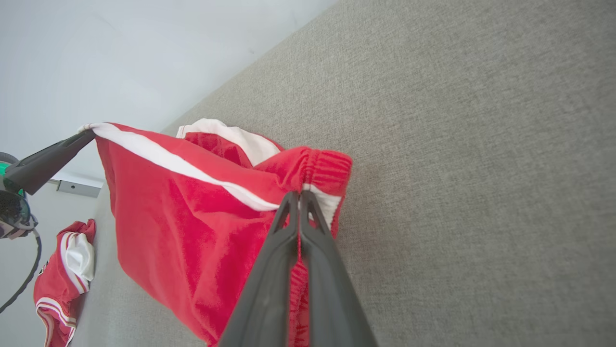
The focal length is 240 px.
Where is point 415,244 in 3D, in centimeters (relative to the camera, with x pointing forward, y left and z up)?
(11.8, -5.5, -3.6)

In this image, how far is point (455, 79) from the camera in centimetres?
13.1

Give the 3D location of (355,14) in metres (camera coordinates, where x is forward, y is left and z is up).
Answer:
(0.203, -0.043, 0.137)

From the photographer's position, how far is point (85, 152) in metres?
0.730

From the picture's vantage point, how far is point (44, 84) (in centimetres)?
46.8

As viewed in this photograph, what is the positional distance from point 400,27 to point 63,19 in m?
0.508

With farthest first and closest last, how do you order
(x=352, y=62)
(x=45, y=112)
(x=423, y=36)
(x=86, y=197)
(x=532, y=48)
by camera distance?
(x=86, y=197), (x=45, y=112), (x=352, y=62), (x=423, y=36), (x=532, y=48)

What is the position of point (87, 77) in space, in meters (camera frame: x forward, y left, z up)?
(0.460, 0.442, 0.192)

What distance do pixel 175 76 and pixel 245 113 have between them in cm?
32.6

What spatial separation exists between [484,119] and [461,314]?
9.3 centimetres

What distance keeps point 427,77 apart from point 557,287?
0.118 meters

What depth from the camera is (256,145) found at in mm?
190

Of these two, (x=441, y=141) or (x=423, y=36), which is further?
(x=423, y=36)

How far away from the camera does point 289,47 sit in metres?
0.249

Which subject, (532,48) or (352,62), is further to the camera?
(352,62)

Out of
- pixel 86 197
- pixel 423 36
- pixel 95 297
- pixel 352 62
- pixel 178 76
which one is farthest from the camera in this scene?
pixel 86 197

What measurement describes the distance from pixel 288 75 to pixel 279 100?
0.028m

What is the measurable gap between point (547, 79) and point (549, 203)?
2.35 inches

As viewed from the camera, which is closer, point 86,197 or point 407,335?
point 407,335

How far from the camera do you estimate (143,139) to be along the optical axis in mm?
192

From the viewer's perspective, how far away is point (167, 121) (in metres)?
0.600

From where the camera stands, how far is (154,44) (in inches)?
15.90

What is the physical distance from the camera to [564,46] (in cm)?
10.6
